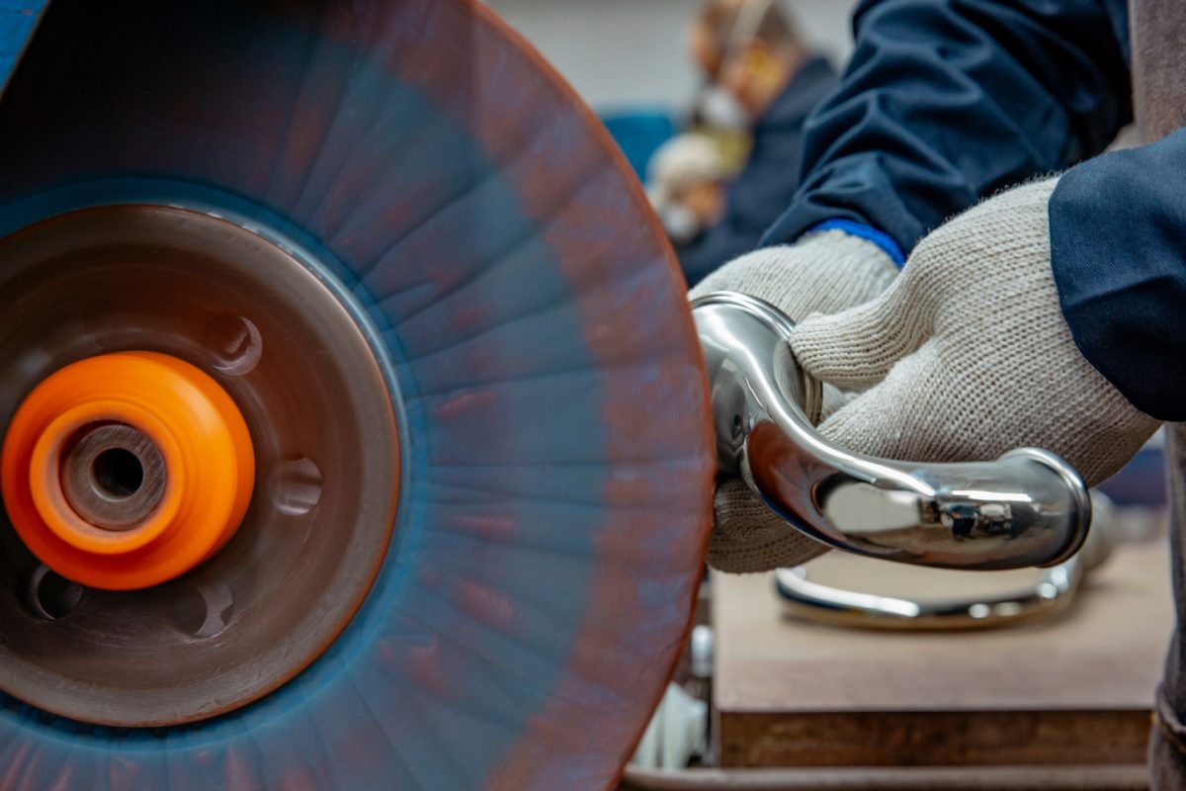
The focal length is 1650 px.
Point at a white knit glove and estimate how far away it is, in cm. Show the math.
Position in the image: (973, 354)
Edge pixels: (799, 325), (1154, 421)
Size in pixels = √((1154 - 799)² + (421 - 325)²) = 368 px
Physical size ≈ 13.2 cm
Depth = focal length · physical size / size in pixels = 1650 · 13.2 / 368 = 59.2 cm
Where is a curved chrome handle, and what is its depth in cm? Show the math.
Position in the image: (864, 483)
Edge pixels: (711, 381), (1062, 559)
Size in pixels = √((1062 - 711)² + (559 - 381)²) = 394 px
Physical size ≈ 12.9 cm
Depth = focal length · physical size / size in pixels = 1650 · 12.9 / 394 = 54.0 cm
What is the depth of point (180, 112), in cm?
53.3
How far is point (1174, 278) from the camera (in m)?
0.549
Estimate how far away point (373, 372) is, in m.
0.537
